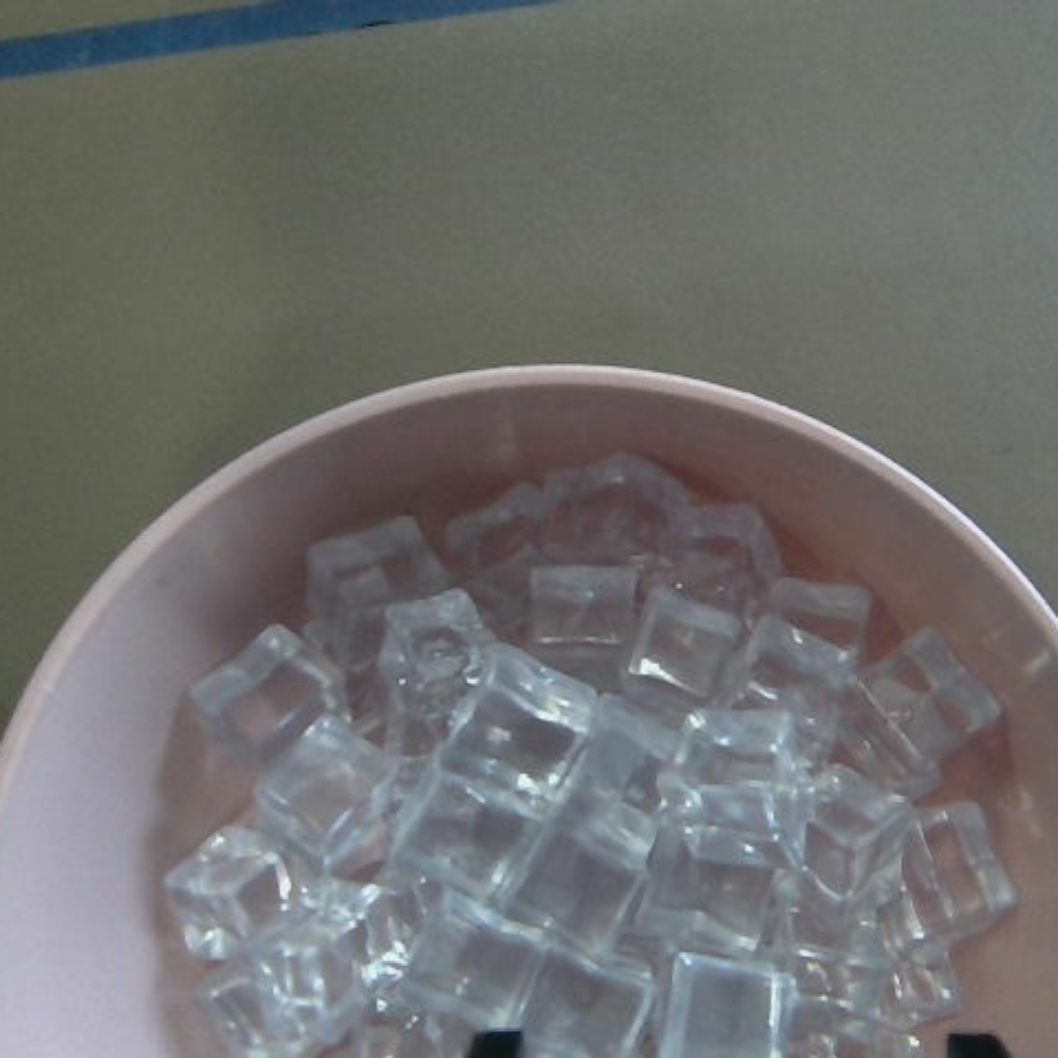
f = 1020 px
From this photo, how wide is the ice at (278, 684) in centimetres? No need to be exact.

3 cm

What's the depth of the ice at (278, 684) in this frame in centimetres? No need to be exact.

21 cm

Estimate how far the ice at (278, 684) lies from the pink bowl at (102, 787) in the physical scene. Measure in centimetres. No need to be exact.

4 cm

